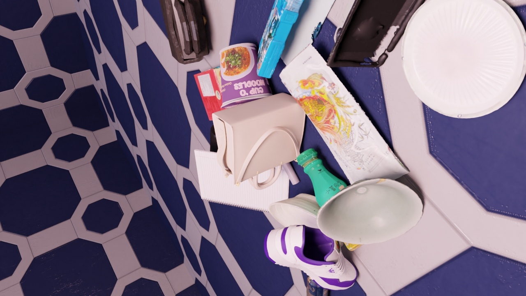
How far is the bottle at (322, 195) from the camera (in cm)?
74.2
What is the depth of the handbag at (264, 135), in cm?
78.8
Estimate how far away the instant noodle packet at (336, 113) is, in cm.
67.4
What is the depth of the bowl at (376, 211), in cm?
63.9
